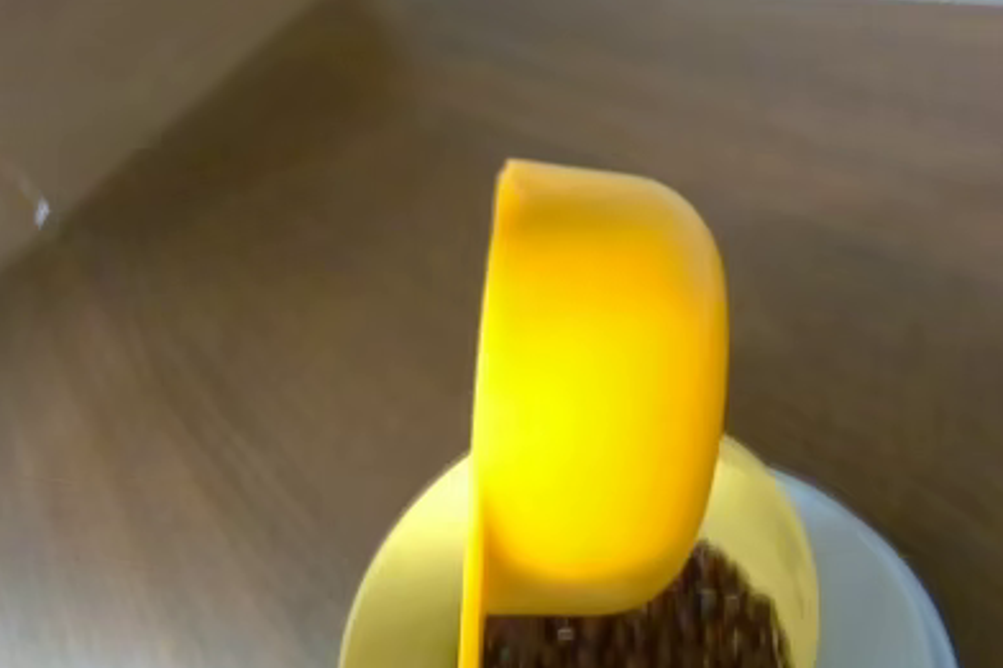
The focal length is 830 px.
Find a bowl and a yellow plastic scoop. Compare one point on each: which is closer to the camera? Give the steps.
Bowl: at (400, 636), depth ≈ 22.9 cm
Yellow plastic scoop: at (600, 403), depth ≈ 11.2 cm
Comparison: 11.2 < 22.9
Closer: yellow plastic scoop
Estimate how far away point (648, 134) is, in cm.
43.8
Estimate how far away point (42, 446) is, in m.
0.555
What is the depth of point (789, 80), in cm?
40.8
